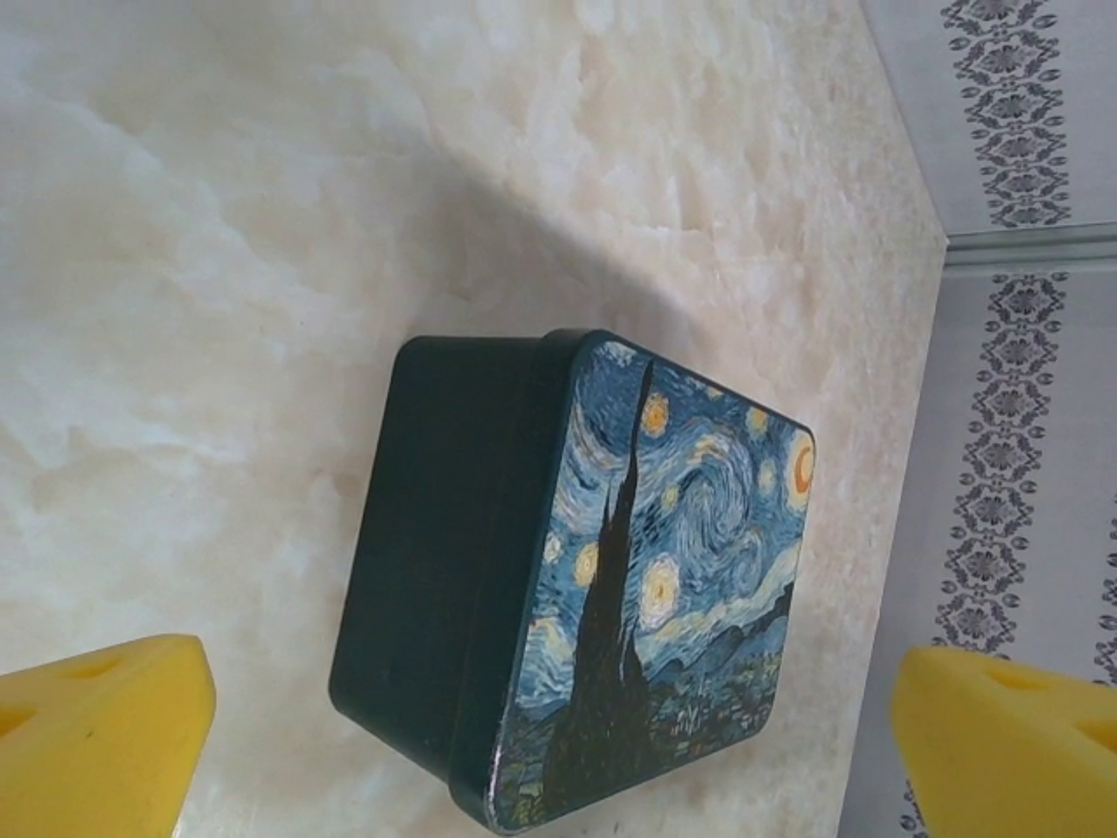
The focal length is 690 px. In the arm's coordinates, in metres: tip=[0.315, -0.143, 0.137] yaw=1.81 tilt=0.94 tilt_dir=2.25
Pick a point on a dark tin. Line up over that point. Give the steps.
Dark tin: at (526, 576)
Where the gripper would land: (169, 525)
Error right in the picture ~ 0.051 m
Error up in the picture ~ -0.010 m
Picture right, in the arm's axes = (cos(yaw), sin(yaw)) = (cos(1.81), sin(1.81)) = (-0.237, 0.972)
Picture up, in the arm's axes = (-sin(yaw), cos(yaw)) = (-0.972, -0.237)
Move = error right * picture right + error up * picture up = 0.051 * (-0.237, 0.972) + (-0.010) * (-0.972, -0.237) = (-0.002, 0.052) m
Target = tip + move = (0.315, -0.143) + (-0.002, 0.052) = (0.313, -0.091) m
Distance to move = sqrt((-0.002)**2 + 0.052**2) = 0.052 m
Already lined up (within 0.02 m)? 0.052 >= 0.02, so no
